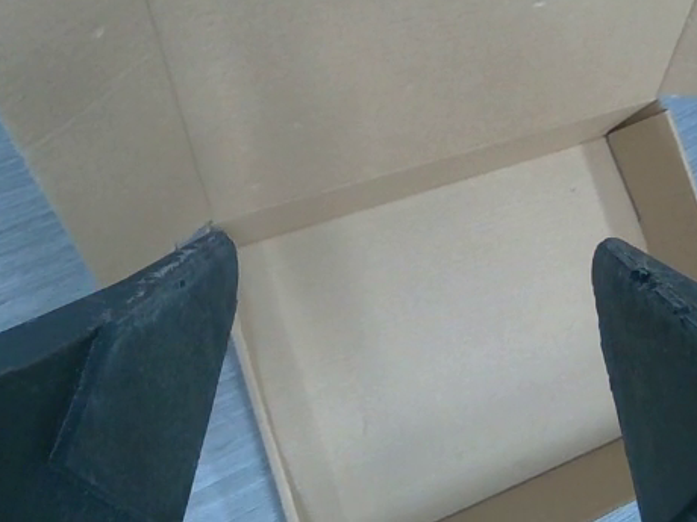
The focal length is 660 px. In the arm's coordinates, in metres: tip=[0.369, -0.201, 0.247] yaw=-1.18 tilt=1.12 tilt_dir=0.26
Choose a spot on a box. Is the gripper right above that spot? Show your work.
Box: at (331, 17)
Where the gripper would land: (311, 288)
Gap right in the picture ≈ -0.010 m, ignoring height (the point only appears right of the landing spot because of the viewpoint)
Gap up in the picture ≈ 0.093 m
Picture right, in the arm's axes = (cos(yaw), sin(yaw)) = (cos(-1.18), sin(-1.18)) = (0.381, -0.925)
Picture up, in the arm's axes = (-sin(yaw), cos(yaw)) = (0.925, 0.381)
Move = gap right × picture right + gap up × picture up = -0.010 × (0.381, -0.925) + 0.093 × (0.925, 0.381) = (0.082, 0.045) m
Target = tip + move = (0.369, -0.201) + (0.082, 0.045) = (0.451, -0.156) m
Length of the move = √(0.082² + 0.045²) = 0.094 m
Lined up (within 0.02 m)? 0.094 ≥ 0.02, so no
